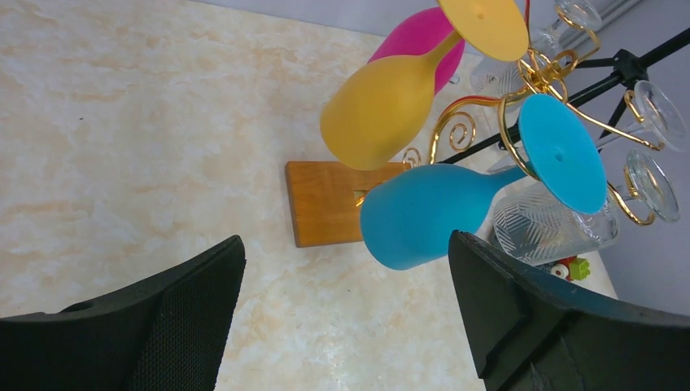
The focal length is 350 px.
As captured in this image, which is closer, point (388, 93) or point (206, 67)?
point (388, 93)

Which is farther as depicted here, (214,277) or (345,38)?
(345,38)

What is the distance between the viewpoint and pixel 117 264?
0.38 m

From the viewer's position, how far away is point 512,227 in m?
0.31

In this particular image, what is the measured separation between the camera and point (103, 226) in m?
0.38

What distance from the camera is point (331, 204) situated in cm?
49.6

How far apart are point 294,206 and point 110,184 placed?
216 millimetres

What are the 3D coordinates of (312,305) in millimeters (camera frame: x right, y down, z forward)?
(-50, 143, 455)

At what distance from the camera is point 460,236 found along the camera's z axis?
138mm

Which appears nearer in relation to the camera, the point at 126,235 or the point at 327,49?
the point at 126,235

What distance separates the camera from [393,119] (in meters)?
0.28

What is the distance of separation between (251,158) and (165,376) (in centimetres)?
42.8

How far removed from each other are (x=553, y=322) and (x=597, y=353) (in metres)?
0.01

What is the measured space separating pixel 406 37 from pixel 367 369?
0.40m

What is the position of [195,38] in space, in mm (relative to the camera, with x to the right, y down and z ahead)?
(-230, -233, 518)

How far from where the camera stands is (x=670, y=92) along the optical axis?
0.70 m

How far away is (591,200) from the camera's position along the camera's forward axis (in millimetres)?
193

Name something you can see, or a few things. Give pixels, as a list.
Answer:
- pink glass [415, 37]
- yellow glass [382, 107]
